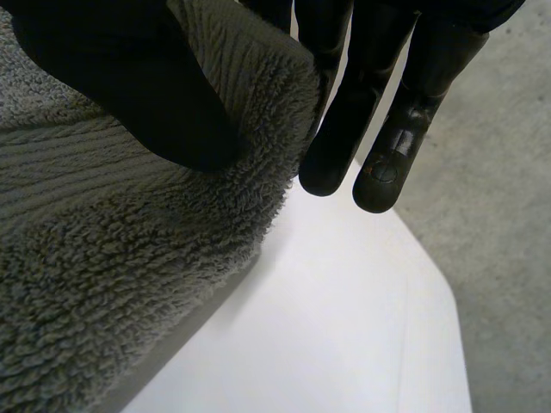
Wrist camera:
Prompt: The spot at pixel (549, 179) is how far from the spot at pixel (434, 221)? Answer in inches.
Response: 6.7 in

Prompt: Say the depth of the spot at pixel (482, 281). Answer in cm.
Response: 60.2 cm

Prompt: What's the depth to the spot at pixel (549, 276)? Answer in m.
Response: 0.557 m

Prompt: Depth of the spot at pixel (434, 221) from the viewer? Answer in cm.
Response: 57.9 cm

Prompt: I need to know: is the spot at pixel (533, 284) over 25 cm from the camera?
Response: yes

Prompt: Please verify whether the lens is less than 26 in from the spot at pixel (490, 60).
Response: yes

